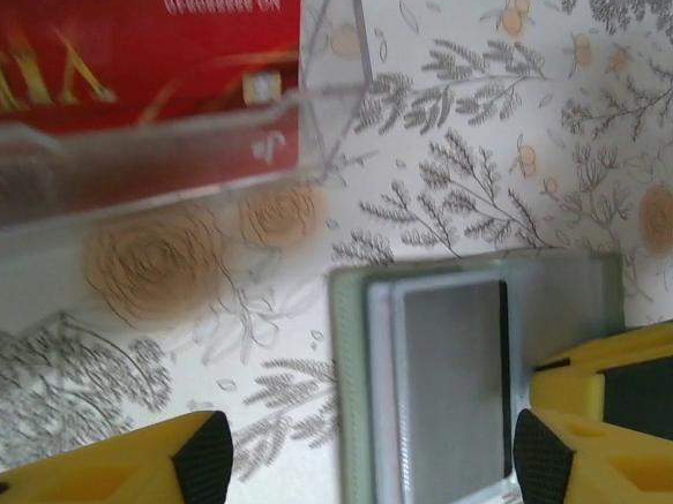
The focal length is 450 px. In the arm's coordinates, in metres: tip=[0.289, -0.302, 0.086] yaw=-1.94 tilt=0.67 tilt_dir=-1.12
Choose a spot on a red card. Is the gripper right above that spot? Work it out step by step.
Red card: at (129, 46)
Spot straight below the gripper: (276, 370)
Gap right in the image ≈ -0.045 m
Gap up in the image ≈ 0.085 m
Image right, in the arm's axes = (cos(yaw), sin(yaw)) = (cos(-1.94), sin(-1.94)) = (-0.361, -0.933)
Image up, in the arm's axes = (-sin(yaw), cos(yaw)) = (0.933, -0.361)
Move = gap right × image right + gap up × image up = -0.045 × (-0.361, -0.933) + 0.085 × (0.933, -0.361) = (0.096, 0.011) m
Goal = tip + move = (0.289, -0.302) + (0.096, 0.011) = (0.385, -0.291) m
Distance to move = √(0.096² + 0.011²) = 0.097 m
Lined up (within 0.02 m)? 0.097 ≥ 0.02, so no
